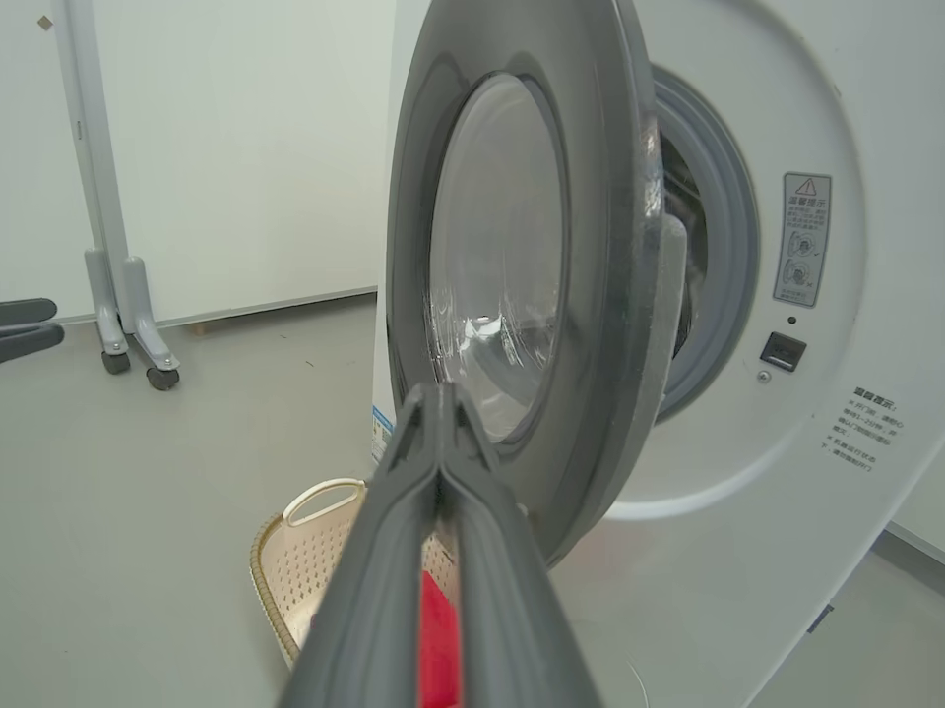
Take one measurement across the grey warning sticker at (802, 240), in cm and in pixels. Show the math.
Physical span: about 6.6 cm
Endpoints: (796, 305), (809, 174)
Span in the image = sqrt((809 - 796)^2 + (305 - 174)^2) = 132 px
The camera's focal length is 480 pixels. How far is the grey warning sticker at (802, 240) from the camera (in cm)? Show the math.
Depth = focal length * physical span / span in the image = 480 * 6.6 / 132 = 24.0 cm
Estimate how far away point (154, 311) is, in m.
1.051
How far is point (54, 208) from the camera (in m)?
0.943
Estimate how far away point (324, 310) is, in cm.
146.4
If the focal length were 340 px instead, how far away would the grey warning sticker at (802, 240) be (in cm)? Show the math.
Depth = focal length * physical span / span in the image = 340 * 6.6 / 132 = 17.0 cm
